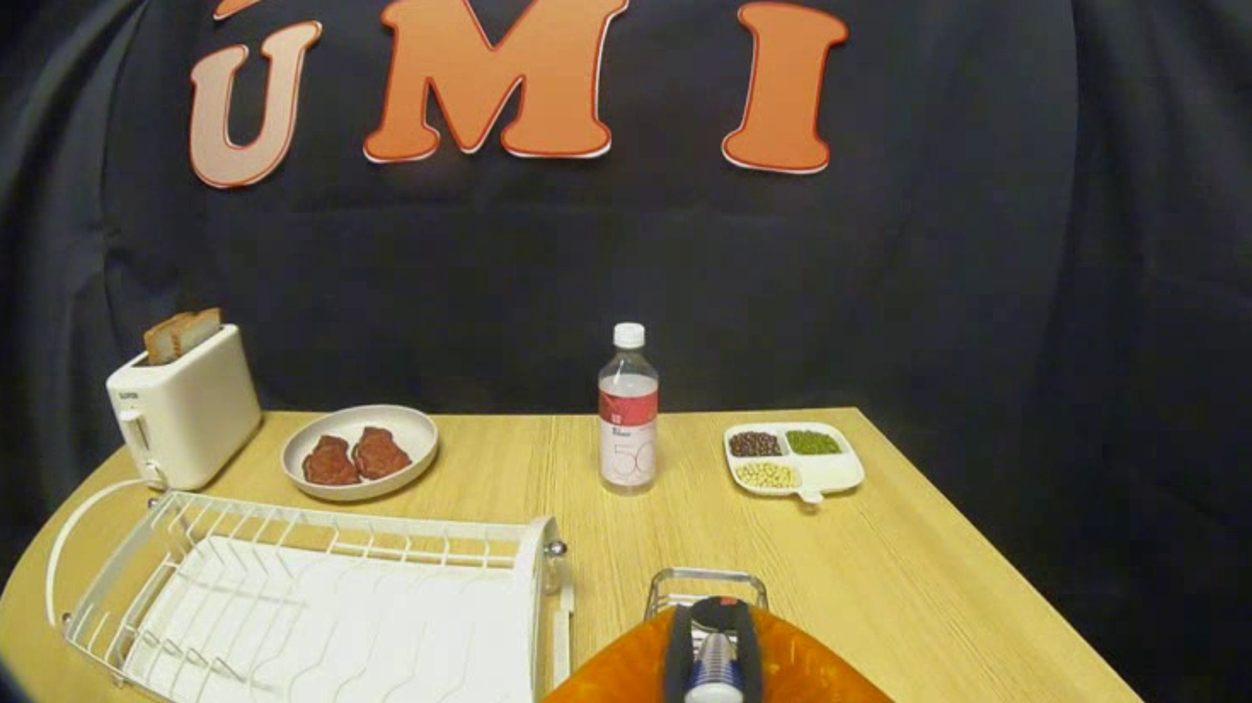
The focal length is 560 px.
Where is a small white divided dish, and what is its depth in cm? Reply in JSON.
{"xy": [794, 460], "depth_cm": 62.4}
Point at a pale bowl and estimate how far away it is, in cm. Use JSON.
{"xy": [360, 451], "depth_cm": 53.6}
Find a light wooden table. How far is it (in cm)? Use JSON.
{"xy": [930, 600], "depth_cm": 41.5}
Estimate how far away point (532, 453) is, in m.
0.624
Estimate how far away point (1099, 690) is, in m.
0.281
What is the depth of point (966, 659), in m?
0.342
